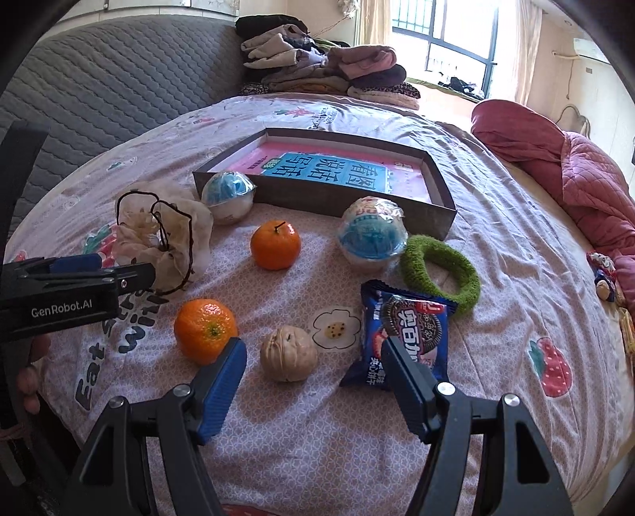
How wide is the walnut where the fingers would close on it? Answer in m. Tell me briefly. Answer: The physical width of the walnut comes out to 0.032 meters.
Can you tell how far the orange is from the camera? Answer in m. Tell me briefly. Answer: The orange lies at roughly 0.124 meters from the camera.
